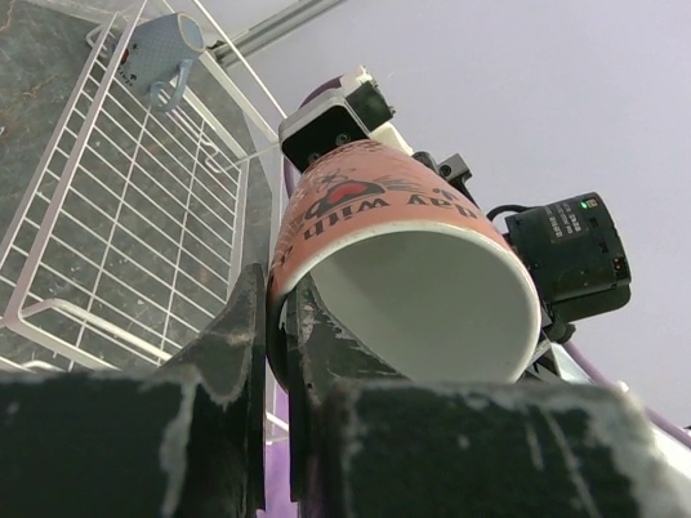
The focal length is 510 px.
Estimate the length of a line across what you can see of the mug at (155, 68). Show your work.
Actual size ≈ 10.8 cm
Opposite edges: (141, 99), (181, 13)
Apparent size = √((181 - 141)² + (99 - 13)²) = 95 px
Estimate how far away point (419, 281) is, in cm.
16.5
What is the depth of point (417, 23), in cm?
80.0
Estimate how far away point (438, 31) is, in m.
0.788
